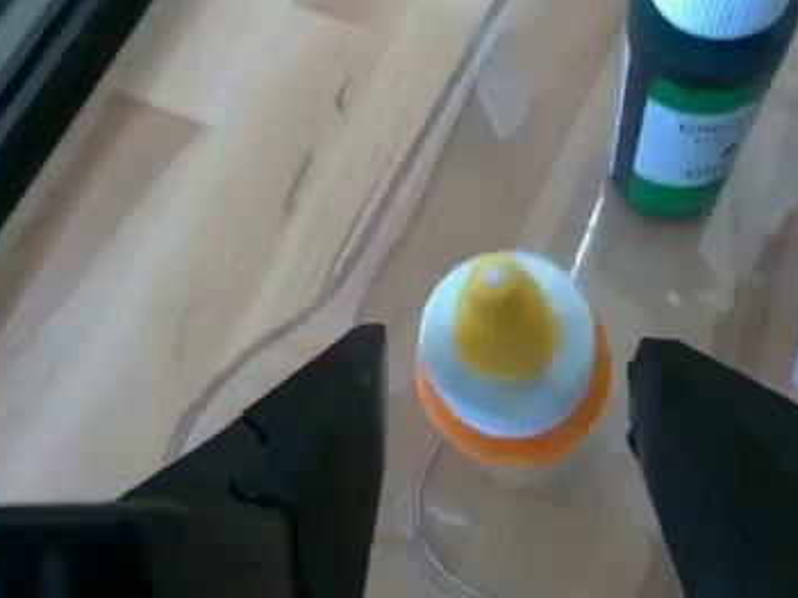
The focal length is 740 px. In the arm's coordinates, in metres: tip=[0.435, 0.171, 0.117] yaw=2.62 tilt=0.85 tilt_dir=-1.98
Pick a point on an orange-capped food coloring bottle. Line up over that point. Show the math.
Orange-capped food coloring bottle: at (508, 351)
Spot straight below the gripper: (518, 360)
Offset right in the picture ≈ 0.000 m
Offset up in the picture ≈ -0.001 m
Picture right, in the arm's axes = (cos(yaw), sin(yaw)) = (cos(2.62), sin(2.62)) = (-0.867, 0.498)
Picture up, in the arm's axes = (-sin(yaw), cos(yaw)) = (-0.498, -0.867)
Move = offset right × picture right + offset up × picture up = 0.000 × (-0.867, 0.498) + (-0.001) × (-0.498, -0.867) = (0.000, 0.001) m
New position = tip + move = (0.435, 0.171) + (0.000, 0.001) = (0.435, 0.172) m
Distance to move = √(0.000² + 0.001²) = 0.001 m
Lined up to begin with (within 0.02 m)? 0.001 < 0.02, so yes
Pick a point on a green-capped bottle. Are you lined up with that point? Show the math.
Green-capped bottle: at (712, 32)
Spot straight below the gripper: (518, 360)
Offset right in the picture ≈ 0.040 m
Offset up in the picture ≈ 0.065 m
Picture right, in the arm's axes = (cos(yaw), sin(yaw)) = (cos(2.62), sin(2.62)) = (-0.867, 0.498)
Picture up, in the arm's axes = (-sin(yaw), cos(yaw)) = (-0.498, -0.867)
Move = offset right × picture right + offset up × picture up = 0.040 × (-0.867, 0.498) + 0.065 × (-0.498, -0.867) = (-0.067, -0.036) m
New position = tip + move = (0.435, 0.171) + (-0.067, -0.036) = (0.368, 0.135) m
Distance to move = √((-0.067)² + (-0.036)²) = 0.076 m
Lined up (within 0.02 m)? 0.076 ≥ 0.02, so no
